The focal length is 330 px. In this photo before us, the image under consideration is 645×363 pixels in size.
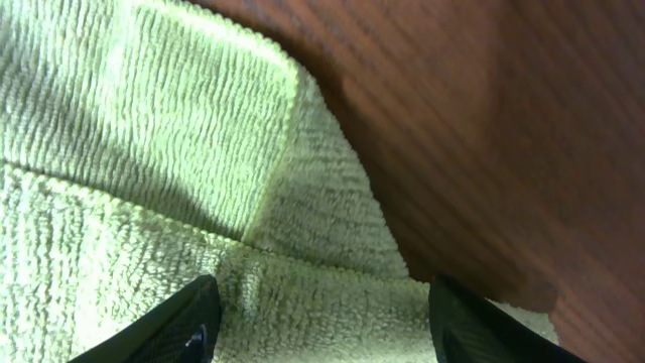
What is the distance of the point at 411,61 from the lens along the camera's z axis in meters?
0.096

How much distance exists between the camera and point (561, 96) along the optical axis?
4.04 inches

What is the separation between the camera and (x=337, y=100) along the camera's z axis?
97 mm

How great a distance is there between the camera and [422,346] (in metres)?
0.104

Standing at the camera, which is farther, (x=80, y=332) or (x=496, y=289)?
(x=496, y=289)

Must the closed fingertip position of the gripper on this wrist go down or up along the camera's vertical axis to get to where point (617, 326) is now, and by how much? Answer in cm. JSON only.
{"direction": "down", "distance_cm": 2.6}

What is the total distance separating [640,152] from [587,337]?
0.079 metres

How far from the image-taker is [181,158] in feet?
0.310

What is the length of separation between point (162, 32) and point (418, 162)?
83 mm

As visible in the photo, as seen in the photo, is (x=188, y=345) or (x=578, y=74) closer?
(x=188, y=345)

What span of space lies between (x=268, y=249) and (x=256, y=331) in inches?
0.95

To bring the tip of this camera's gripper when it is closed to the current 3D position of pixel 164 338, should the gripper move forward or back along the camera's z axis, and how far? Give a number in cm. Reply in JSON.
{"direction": "back", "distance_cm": 3.1}

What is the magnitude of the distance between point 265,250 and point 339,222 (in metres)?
0.024

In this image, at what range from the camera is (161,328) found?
0.210ft

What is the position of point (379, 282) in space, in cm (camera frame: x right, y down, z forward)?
(1.9, 3.3, 10.6)

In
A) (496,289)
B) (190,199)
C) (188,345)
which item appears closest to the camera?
(188,345)

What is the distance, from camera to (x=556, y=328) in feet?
0.438

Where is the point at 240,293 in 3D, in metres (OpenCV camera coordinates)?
(-0.023, 0.034, 0.096)

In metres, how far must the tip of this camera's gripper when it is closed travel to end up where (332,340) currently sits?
0.016

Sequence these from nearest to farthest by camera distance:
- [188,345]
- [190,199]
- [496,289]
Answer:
1. [188,345]
2. [190,199]
3. [496,289]

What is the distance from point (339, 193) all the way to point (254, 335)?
5.0cm

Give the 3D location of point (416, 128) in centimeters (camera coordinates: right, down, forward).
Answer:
(3.0, -1.6, 10.2)

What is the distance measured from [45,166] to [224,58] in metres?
0.059

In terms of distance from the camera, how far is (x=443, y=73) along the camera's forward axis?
9.8 cm

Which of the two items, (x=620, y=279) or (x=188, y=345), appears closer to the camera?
(x=188, y=345)

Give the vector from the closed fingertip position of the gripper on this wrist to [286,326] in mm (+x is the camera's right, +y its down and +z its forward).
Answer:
(-10, 9, 3)

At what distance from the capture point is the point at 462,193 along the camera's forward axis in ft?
0.363
